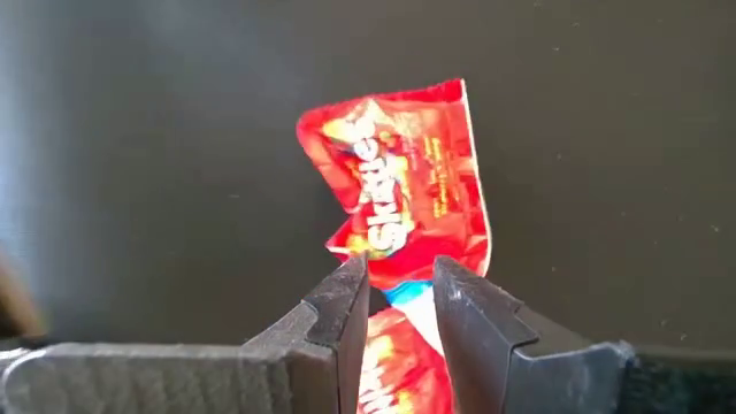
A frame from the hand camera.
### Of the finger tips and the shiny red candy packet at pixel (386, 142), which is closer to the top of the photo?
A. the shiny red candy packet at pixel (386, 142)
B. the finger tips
A

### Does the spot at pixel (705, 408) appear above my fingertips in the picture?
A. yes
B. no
B

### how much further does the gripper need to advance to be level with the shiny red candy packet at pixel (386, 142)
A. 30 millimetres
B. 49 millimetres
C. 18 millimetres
B

